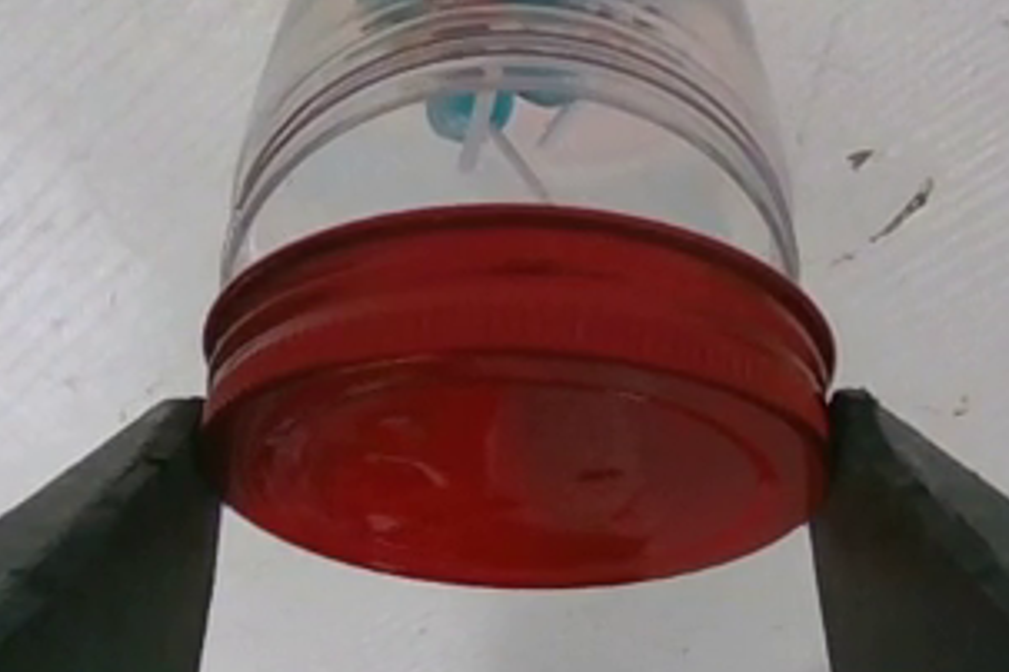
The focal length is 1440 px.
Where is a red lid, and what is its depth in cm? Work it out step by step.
Location: (514, 384)
Opposite edges: (211, 397), (824, 397)
Size in pixels = 824 − 211 = 613 px
Real size ≈ 5.5 cm
Depth = focal length × real size ÷ size in pixels = 1440 × 5.5 ÷ 613 = 12.9 cm
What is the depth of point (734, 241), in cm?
13.8
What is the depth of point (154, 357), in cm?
31.0
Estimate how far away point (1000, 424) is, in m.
0.32
